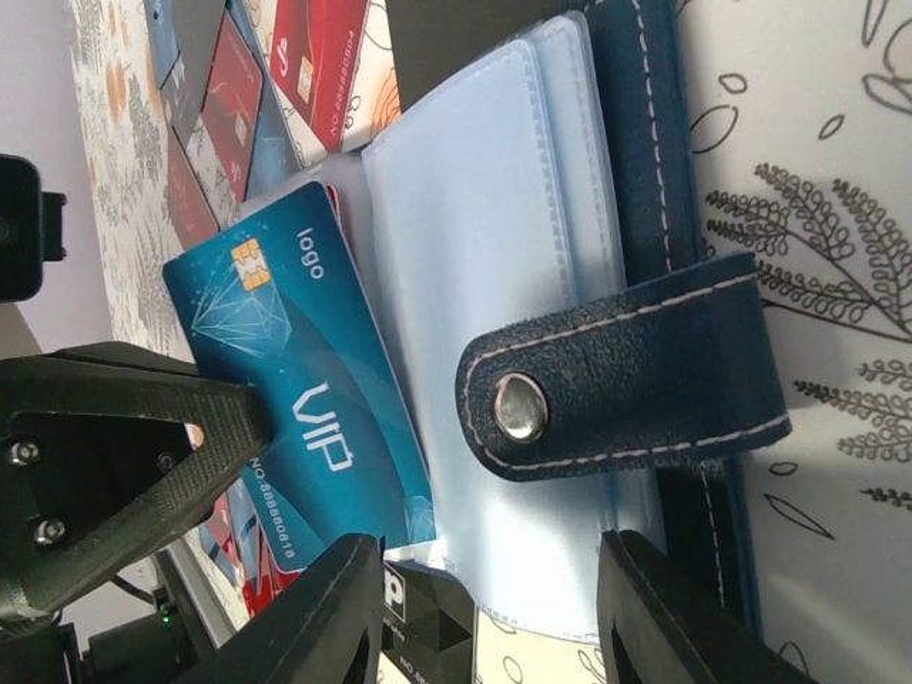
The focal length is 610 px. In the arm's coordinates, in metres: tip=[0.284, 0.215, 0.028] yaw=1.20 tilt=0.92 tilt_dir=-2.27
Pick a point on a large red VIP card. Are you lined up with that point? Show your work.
Large red VIP card: at (321, 32)
Spot straight below the gripper: (557, 540)
Gap right in the picture ≈ -0.093 m
Gap up in the picture ≈ 0.104 m
Picture right, in the arm's axes = (cos(yaw), sin(yaw)) = (cos(1.20), sin(1.20)) = (0.362, 0.932)
Picture up, in the arm's axes = (-sin(yaw), cos(yaw)) = (-0.932, 0.362)
Move = gap right × picture right + gap up × picture up = -0.093 × (0.362, 0.932) + 0.104 × (-0.932, 0.362) = (-0.131, -0.049) m
Target = tip + move = (0.284, 0.215) + (-0.131, -0.049) = (0.153, 0.166) m
Length of the move = √((-0.131)² + (-0.049)²) = 0.140 m
Lined up (within 0.02 m)? 0.140 ≥ 0.02, so no
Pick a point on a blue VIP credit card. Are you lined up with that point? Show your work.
Blue VIP credit card: at (262, 285)
Spot straight below the gripper: (557, 540)
Gap right in the picture ≈ -0.079 m
Gap up in the picture ≈ 0.040 m
Picture right, in the arm's axes = (cos(yaw), sin(yaw)) = (cos(1.20), sin(1.20)) = (0.362, 0.932)
Picture up, in the arm's axes = (-sin(yaw), cos(yaw)) = (-0.932, 0.362)
Move = gap right × picture right + gap up × picture up = -0.079 × (0.362, 0.932) + 0.040 × (-0.932, 0.362) = (-0.066, -0.059) m
Target = tip + move = (0.284, 0.215) + (-0.066, -0.059) = (0.218, 0.156) m
Length of the move = √((-0.066)² + (-0.059)²) = 0.089 m
Lined up (within 0.02 m)? 0.089 ≥ 0.02, so no
